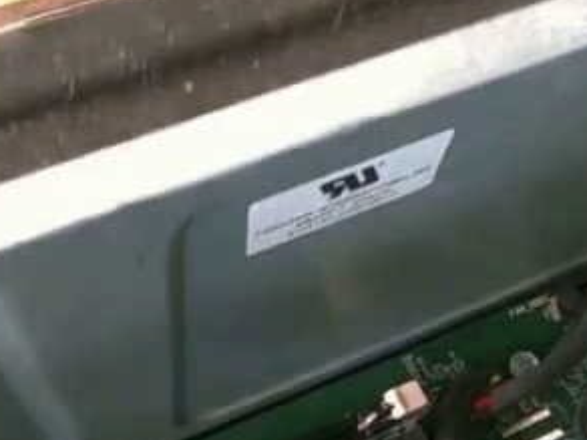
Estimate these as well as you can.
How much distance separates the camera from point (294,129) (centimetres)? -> 6 centimetres or so.
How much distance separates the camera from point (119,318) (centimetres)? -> 11 centimetres or so.
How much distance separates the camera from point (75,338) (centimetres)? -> 11 centimetres or so.
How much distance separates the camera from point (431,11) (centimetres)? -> 7 centimetres or so.
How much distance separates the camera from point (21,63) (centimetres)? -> 6 centimetres or so.
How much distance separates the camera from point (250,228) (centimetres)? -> 11 centimetres or so.
